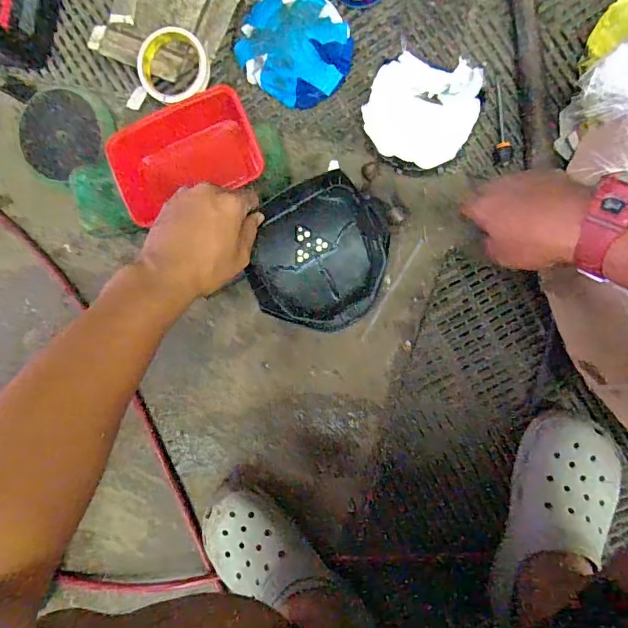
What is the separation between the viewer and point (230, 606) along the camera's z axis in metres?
0.38

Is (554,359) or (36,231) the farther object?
(36,231)

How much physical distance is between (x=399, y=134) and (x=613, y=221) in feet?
0.97

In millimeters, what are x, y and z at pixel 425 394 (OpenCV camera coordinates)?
(149, 108, 617)

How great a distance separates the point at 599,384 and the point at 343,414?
0.31 metres

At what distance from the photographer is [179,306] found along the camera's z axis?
369 millimetres

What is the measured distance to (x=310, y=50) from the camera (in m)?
0.59

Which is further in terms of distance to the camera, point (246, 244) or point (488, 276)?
point (488, 276)

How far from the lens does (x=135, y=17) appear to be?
62.5 cm

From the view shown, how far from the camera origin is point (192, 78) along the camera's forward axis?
0.62 m

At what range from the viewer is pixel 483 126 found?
594 millimetres

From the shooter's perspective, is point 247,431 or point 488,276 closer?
point 488,276

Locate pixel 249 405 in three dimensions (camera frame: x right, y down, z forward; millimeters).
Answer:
(-93, 131, 661)

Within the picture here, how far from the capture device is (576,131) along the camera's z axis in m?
0.55

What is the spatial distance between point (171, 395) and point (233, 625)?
1.136ft

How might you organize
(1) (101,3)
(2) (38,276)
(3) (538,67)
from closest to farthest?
(3) (538,67) < (1) (101,3) < (2) (38,276)

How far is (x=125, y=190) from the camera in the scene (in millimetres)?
555

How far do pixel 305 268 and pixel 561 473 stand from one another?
38.7 centimetres

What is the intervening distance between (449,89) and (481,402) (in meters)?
0.39

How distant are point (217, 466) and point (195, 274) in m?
0.38

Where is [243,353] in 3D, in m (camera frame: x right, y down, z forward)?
(-0.101, 0.056, 0.658)

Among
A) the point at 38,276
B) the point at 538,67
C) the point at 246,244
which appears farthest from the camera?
the point at 38,276

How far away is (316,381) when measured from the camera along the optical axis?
64.8 centimetres
